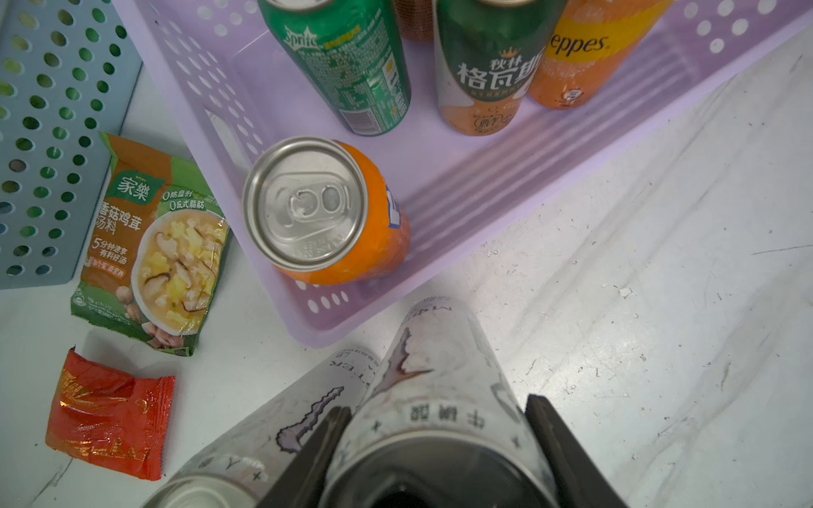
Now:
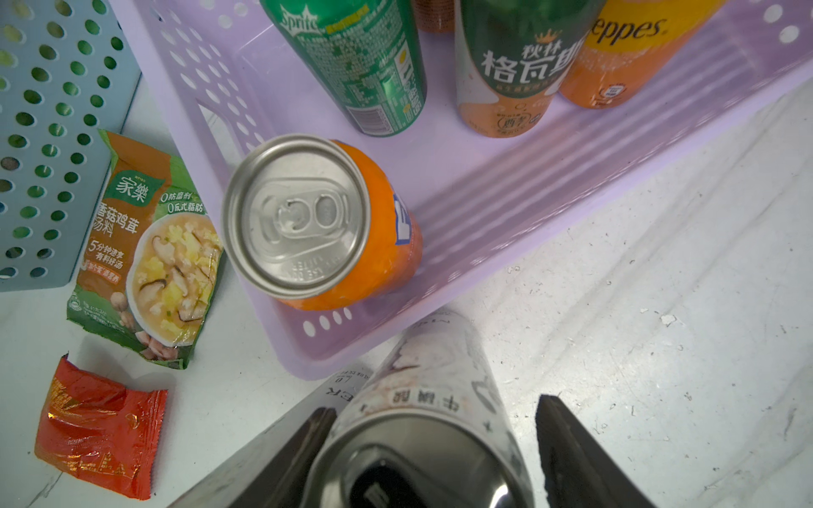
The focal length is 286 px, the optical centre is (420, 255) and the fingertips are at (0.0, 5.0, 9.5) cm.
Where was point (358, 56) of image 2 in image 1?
[351, 67]
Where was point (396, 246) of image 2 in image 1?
[388, 228]
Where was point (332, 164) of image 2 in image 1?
[334, 160]
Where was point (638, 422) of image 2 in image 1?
[602, 382]
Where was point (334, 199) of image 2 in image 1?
[337, 189]
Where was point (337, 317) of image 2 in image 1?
[336, 299]
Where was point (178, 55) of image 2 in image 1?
[183, 64]
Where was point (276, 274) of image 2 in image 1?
[289, 252]
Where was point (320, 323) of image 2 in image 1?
[322, 303]
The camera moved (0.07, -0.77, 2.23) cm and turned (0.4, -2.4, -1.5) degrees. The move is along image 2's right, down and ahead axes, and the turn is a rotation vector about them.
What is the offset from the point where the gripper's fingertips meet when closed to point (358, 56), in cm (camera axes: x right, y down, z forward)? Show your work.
Match in image 1: (351, 67)
Lens distortion: small
Corrected for the turn = (351, 67) rotated by (-0.4, 2.4, 1.5) degrees = (369, 70)
Disparity in y = 70 - 56 = 14 px
Pixels from centre = 70 - 255 = -185 px
Depth = (focal length * move down - pixels from centre * move ahead) / disparity = (286 * (-0.77) - (-185) * 2.23) / 14 = (-220.22 - (-412.55)) / 14 = 192.33 / 14 = 13.7 cm
Right of the camera ~ -3.0 cm
Down from the camera ~ -8.9 cm
Offset = (right, down, depth) - fingertips = (-3.0, -8.9, 13.7) - (0.0, 5.0, 9.5) = (-3.0, -13.9, 4.2) cm
If I closed now, would that point be between the fingertips? no
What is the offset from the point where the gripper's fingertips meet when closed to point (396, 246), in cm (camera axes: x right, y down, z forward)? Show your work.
Match in image 1: (388, 228)
Lens distortion: small, but non-square pixels can throw off triangulation
Depth by eye ~ 11.2 cm
Right of the camera = (x - centre x) * depth / focal length = (396 - 420) * 11.2 / 286 = -0.9 cm
Down from the camera = (y - centre y) * depth / focal length = (246 - 255) * 11.2 / 286 = -0.4 cm
Offset = (right, down, depth) - fingertips = (-0.9, -0.4, 11.2) - (0.0, 5.0, 9.5) = (-0.9, -5.4, 1.7) cm
If I closed now, would that point be between the fingertips? no
